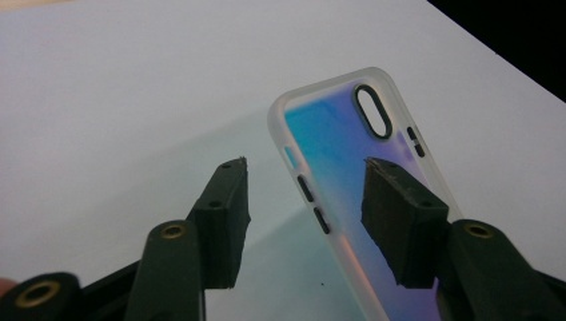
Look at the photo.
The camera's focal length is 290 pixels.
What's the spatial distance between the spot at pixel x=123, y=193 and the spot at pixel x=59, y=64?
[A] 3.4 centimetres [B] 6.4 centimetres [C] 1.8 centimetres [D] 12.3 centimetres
D
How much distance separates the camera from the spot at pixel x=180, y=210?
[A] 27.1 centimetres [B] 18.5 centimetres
B
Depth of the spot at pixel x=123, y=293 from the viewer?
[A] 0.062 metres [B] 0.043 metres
A
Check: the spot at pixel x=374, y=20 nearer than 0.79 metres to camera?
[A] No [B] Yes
B
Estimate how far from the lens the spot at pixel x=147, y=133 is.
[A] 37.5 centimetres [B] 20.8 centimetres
B
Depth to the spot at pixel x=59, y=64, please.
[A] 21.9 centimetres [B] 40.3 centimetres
A
